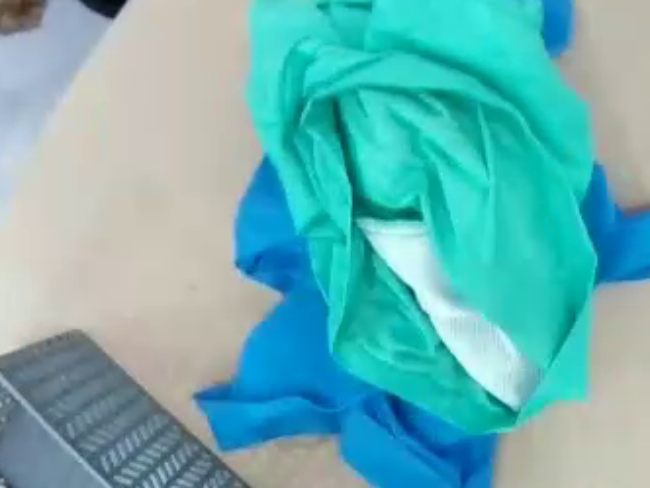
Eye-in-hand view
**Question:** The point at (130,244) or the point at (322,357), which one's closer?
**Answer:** The point at (322,357) is nearer the lens.

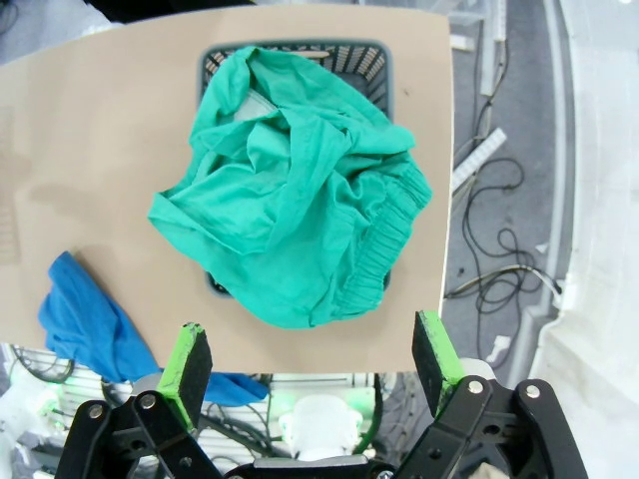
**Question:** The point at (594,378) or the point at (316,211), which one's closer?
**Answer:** The point at (316,211) is nearer the lens.

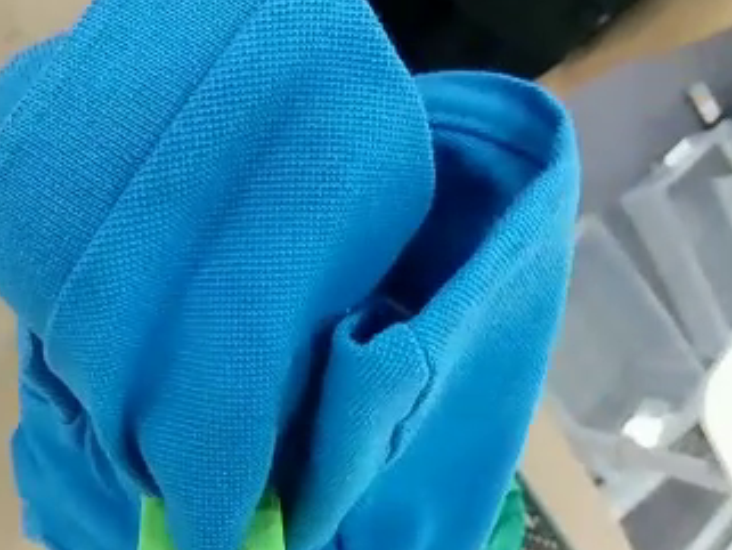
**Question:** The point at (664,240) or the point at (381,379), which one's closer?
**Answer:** The point at (381,379) is nearer the lens.

